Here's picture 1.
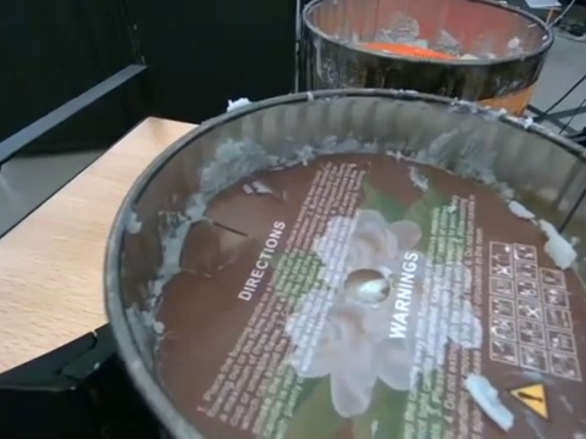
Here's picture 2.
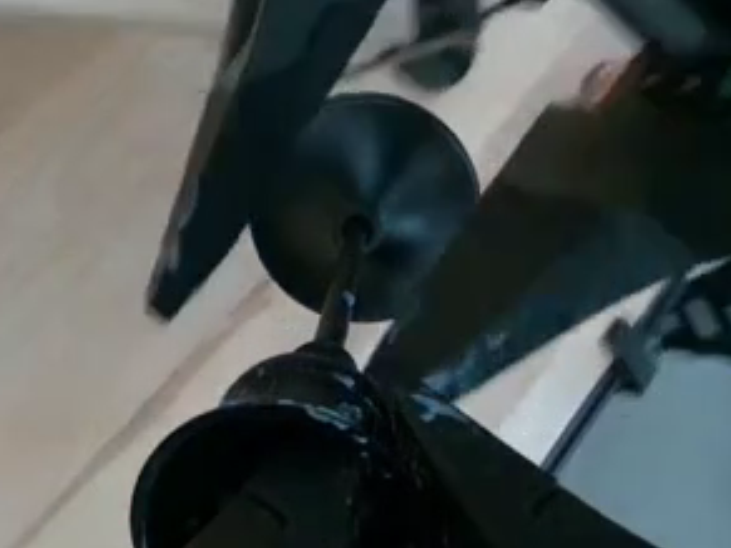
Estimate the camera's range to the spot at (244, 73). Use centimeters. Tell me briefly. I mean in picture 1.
It's roughly 211 cm from the lens.

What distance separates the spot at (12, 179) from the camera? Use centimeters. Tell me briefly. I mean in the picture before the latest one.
It's roughly 194 cm from the lens.

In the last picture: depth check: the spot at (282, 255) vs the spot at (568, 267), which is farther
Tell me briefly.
It's the spot at (282, 255).

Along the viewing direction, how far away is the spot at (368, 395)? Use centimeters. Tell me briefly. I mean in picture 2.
I'd estimate 10 cm.

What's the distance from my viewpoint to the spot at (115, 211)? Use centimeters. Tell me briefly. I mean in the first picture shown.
The spot at (115, 211) sits about 19 cm away.

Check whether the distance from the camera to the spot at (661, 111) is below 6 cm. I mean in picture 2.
No.

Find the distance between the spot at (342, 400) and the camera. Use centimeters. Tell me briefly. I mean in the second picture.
Estimated at 9 cm.

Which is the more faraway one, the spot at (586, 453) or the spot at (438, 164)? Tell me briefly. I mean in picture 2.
The spot at (586, 453), by depth.

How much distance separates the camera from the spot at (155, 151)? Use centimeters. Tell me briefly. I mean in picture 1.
I'd estimate 23 cm.

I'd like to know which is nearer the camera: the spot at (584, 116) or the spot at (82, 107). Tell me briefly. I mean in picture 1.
The closer one is the spot at (82, 107).

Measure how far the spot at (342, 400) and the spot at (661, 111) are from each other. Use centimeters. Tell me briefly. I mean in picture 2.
roughly 8 cm

